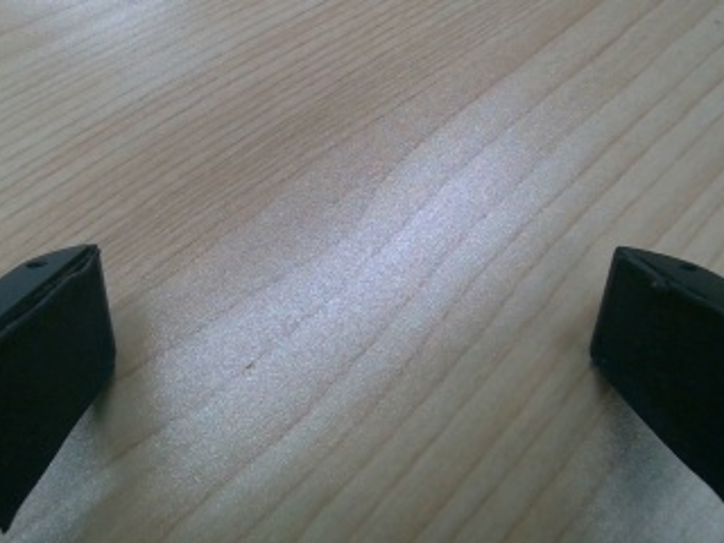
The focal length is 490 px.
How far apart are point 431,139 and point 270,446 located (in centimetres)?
7.7

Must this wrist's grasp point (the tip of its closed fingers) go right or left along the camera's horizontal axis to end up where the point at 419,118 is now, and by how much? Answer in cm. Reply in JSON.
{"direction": "right", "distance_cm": 1.8}

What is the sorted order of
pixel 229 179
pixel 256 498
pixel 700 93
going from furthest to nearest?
pixel 700 93, pixel 229 179, pixel 256 498

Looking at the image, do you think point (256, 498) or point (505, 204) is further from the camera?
point (505, 204)

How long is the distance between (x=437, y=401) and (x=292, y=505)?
3.3 cm

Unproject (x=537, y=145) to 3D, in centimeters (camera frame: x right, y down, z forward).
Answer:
(4.1, -3.0, 12.0)

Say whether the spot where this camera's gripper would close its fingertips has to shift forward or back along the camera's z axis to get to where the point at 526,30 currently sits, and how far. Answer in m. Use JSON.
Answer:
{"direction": "forward", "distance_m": 0.027}

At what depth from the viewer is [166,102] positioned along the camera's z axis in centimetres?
11.6

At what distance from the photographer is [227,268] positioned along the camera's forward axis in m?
0.10

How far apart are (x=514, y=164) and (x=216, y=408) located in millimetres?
85

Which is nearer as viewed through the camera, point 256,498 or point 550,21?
point 256,498

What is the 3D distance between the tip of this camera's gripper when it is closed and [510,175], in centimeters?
4.3

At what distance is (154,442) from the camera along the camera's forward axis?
0.09 m

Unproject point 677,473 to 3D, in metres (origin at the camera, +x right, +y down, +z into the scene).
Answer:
(0.057, 0.037, 0.094)

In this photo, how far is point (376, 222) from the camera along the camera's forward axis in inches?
4.27

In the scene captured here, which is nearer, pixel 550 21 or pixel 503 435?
pixel 503 435

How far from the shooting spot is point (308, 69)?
0.12 meters

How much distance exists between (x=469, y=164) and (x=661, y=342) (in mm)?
57

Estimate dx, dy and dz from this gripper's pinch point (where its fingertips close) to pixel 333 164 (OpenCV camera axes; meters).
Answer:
(-0.002, -0.020, 0.006)

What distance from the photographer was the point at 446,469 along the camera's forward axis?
9.0 centimetres

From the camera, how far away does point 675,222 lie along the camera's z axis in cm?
11.5

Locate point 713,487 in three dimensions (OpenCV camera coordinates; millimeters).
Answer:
(47, 29, 70)

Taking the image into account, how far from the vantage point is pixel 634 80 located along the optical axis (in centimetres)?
13.1

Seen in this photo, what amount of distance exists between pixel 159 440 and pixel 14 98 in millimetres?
91

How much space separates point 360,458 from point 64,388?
0.05 metres

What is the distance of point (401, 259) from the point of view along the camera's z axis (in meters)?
0.11

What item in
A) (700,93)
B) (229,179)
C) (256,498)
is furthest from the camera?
(700,93)
